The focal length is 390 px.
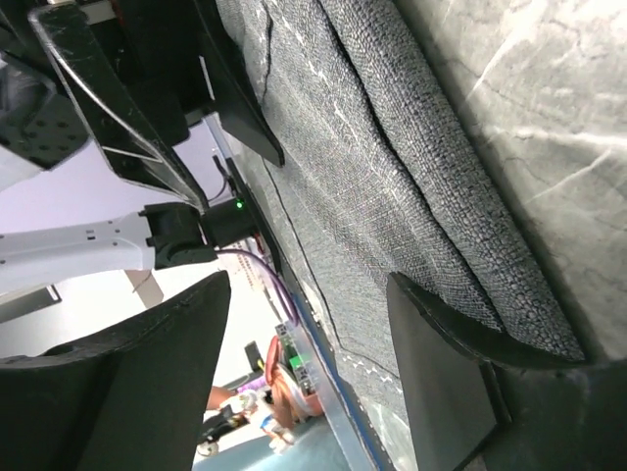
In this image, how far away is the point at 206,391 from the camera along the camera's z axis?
12.0cm

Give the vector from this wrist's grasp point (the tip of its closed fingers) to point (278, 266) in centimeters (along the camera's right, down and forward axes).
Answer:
(-5.2, 2.6, 36.9)

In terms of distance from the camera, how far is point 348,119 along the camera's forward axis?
0.392 ft

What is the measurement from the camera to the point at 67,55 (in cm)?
19.4

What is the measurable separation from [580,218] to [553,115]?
0.019 m

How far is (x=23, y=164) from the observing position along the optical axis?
1.021ft

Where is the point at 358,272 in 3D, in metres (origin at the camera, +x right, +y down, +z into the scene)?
(0.019, 0.020, 0.195)

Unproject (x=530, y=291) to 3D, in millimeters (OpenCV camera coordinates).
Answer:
(44, 12, 81)

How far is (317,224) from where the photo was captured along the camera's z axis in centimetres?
22.9

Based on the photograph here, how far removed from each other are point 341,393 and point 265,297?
772 mm

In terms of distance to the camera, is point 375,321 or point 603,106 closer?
point 603,106

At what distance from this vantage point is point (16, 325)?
2.049 meters

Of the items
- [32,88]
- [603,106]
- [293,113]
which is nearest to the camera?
[603,106]

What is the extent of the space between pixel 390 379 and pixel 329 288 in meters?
0.075

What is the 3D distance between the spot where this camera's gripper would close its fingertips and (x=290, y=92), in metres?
0.086

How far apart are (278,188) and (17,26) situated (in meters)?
0.199

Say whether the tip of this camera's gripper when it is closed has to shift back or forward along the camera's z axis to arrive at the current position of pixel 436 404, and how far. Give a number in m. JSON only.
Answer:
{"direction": "back", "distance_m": 0.063}

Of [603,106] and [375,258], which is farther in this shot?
[375,258]

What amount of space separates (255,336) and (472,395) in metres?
2.755

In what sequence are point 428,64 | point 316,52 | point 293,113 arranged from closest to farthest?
point 428,64
point 316,52
point 293,113

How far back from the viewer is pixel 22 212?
738mm

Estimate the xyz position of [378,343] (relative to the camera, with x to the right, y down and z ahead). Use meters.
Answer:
(0.031, 0.060, 0.210)

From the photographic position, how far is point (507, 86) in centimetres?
7.0

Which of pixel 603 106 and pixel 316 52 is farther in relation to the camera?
pixel 316 52

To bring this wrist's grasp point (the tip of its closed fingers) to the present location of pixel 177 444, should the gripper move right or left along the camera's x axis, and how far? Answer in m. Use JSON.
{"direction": "left", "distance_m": 0.031}

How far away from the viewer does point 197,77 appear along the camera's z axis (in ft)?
0.883

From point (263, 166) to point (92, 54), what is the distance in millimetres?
156
